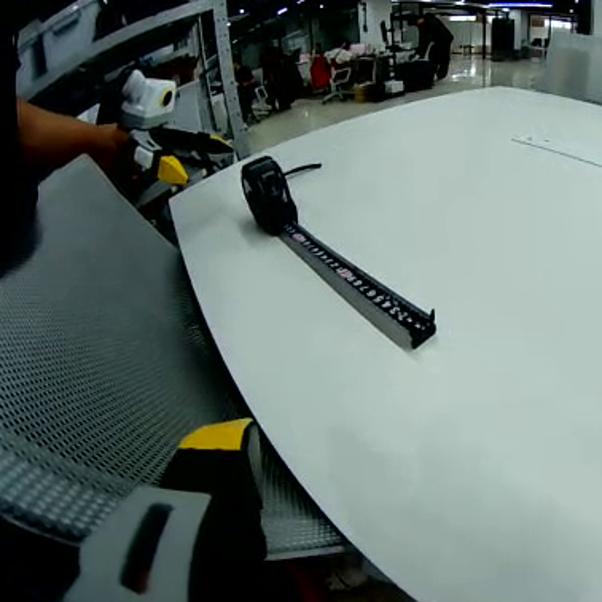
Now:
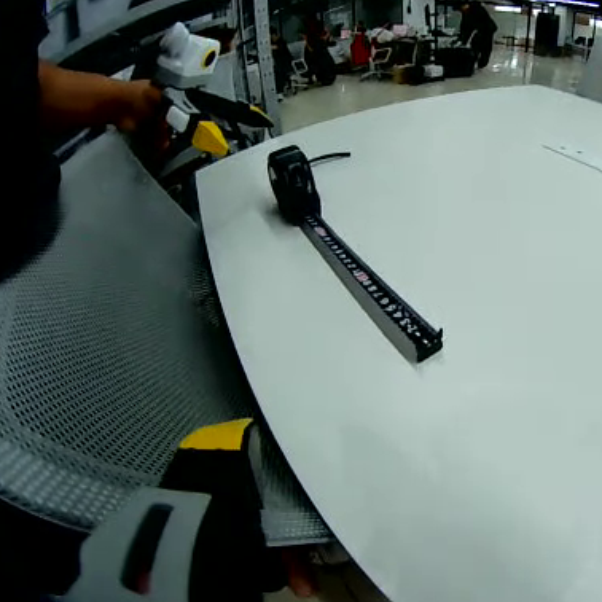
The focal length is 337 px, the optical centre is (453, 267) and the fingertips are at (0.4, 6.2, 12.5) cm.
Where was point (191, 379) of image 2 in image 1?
[180, 393]
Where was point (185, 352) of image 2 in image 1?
[172, 367]
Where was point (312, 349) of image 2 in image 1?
[302, 349]
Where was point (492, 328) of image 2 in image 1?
[484, 309]
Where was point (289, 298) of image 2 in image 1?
[273, 303]
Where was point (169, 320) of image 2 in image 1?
[153, 336]
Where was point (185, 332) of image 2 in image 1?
[170, 347]
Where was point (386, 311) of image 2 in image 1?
[374, 302]
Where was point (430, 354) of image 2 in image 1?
[424, 339]
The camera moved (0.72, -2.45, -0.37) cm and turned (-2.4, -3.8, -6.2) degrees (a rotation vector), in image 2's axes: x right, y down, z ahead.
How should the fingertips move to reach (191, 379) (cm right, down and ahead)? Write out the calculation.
In image 1: (180, 393)
Lens distortion: too large to triangulate
Estimated depth ≈ 18.8 cm
Right of the camera ≈ -19.8 cm
Down from the camera ≈ 8.5 cm
Offset = (right, down, depth) - fingertips = (-19.8, 8.5, 18.8) - (0.4, 6.2, 12.5) = (-20.2, 2.3, 6.3) cm
Would the fingertips close on that exact spot? no
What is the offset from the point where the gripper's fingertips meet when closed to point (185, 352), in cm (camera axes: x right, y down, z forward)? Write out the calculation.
In image 1: (172, 367)
Lens distortion: too large to triangulate
Estimated depth ≈ 20.7 cm
Right of the camera ≈ -22.2 cm
Down from the camera ≈ 7.0 cm
Offset = (right, down, depth) - fingertips = (-22.2, 7.0, 20.7) - (0.4, 6.2, 12.5) = (-22.6, 0.8, 8.2) cm
Would the fingertips close on that exact spot? no
